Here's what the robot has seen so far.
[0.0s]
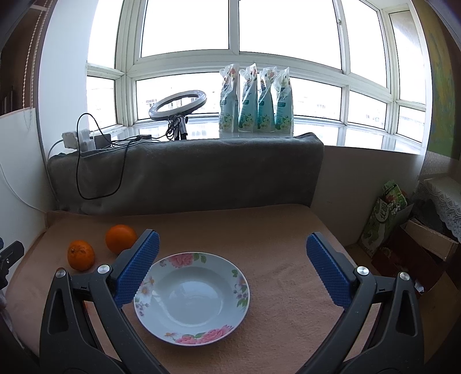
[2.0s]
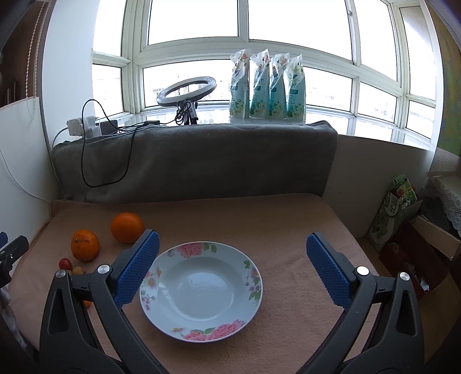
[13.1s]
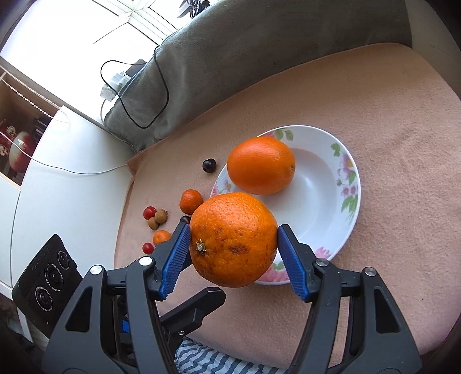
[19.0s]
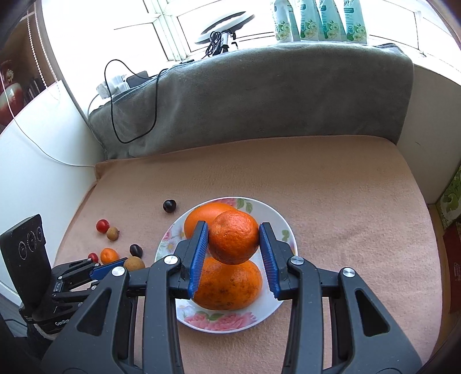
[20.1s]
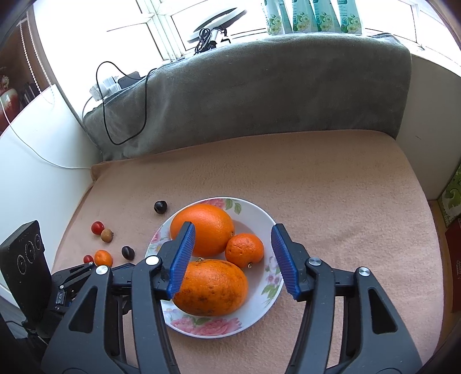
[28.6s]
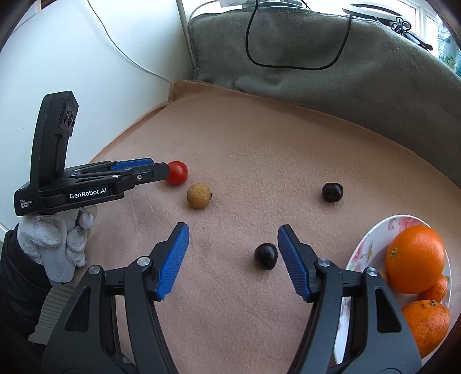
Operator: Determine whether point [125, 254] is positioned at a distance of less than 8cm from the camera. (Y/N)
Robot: N
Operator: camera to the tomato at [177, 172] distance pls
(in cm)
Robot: around 21.6cm
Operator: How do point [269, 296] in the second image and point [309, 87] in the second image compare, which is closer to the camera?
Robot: point [269, 296] in the second image
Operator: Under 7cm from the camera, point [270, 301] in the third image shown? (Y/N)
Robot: N
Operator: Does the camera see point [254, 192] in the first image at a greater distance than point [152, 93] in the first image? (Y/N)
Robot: N
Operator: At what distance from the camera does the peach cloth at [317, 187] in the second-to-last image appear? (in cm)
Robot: around 23.4cm
